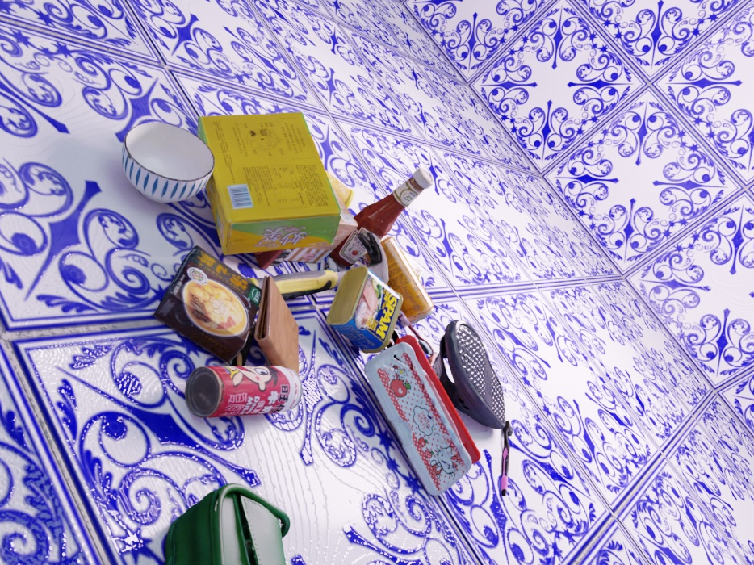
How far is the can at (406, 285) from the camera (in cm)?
124.3
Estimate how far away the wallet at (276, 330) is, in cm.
91.2
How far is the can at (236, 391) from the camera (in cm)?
81.0
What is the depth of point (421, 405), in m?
0.983
